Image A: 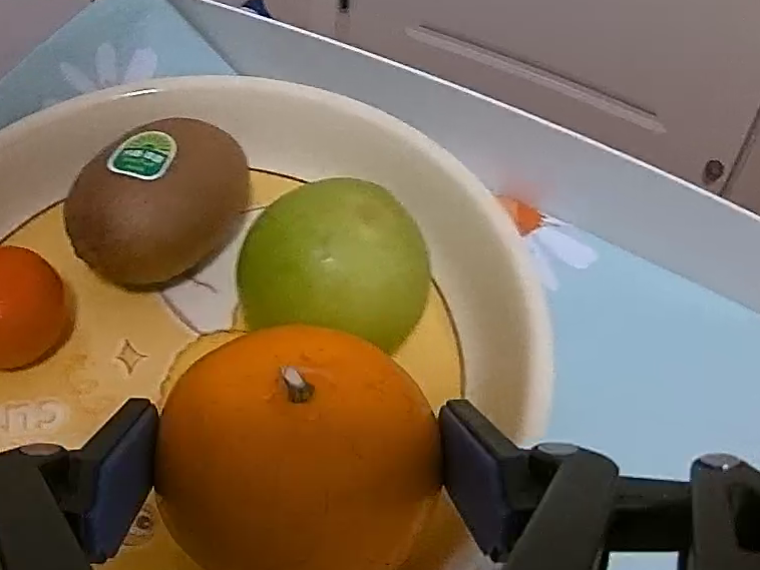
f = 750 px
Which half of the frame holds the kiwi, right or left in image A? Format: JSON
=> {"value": "left"}
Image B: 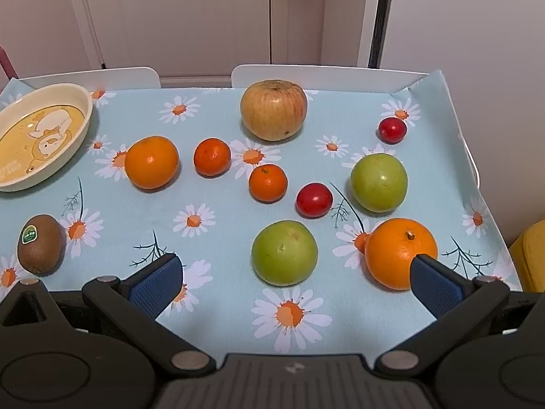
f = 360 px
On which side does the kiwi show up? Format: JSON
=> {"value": "left"}
